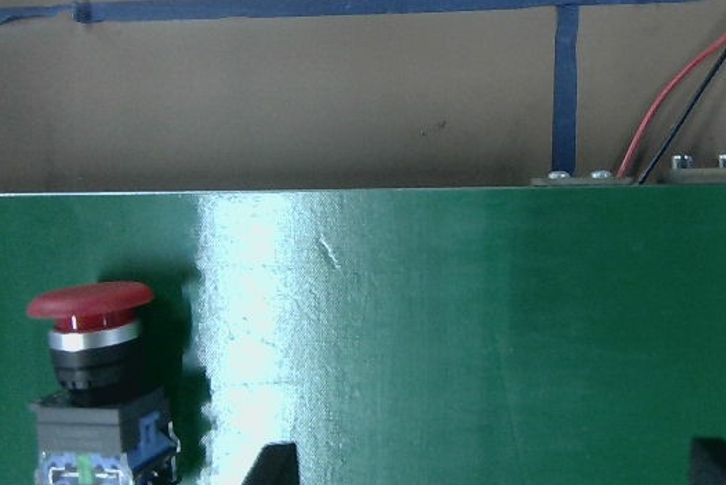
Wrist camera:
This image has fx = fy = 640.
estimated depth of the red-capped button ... 0.223 m.
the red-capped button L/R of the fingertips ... Left.
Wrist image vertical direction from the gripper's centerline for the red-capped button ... Up.
